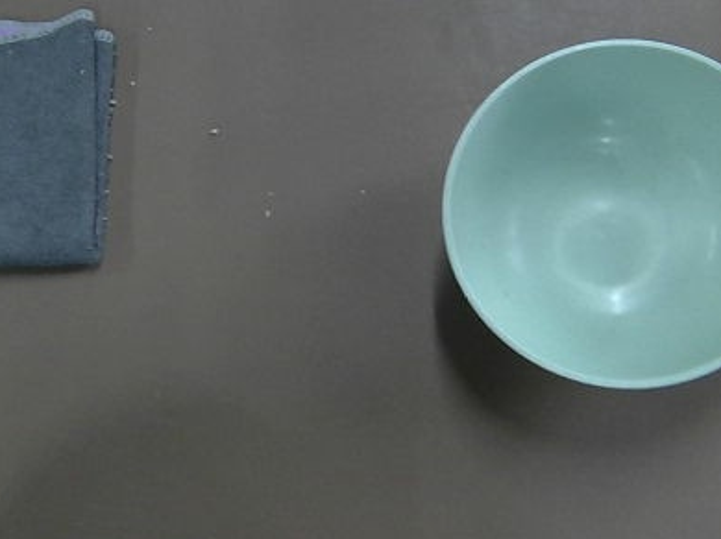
[request] In this picture, how far from the camera is the point at 106,456 (centimetres)? No need to be exact. Return JSON.
[reply] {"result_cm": 39}
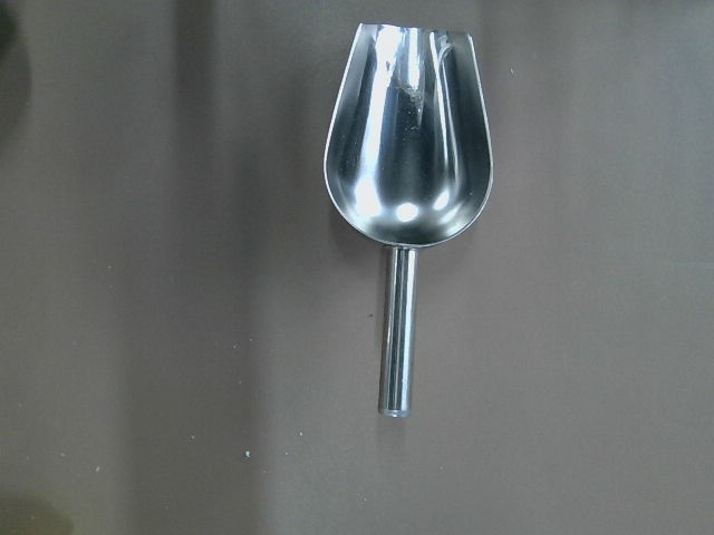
[request] In this picture, how far from the camera is the point at 607,166 (centimetres)? No need to be exact. Return JSON.
[reply] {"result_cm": 34}
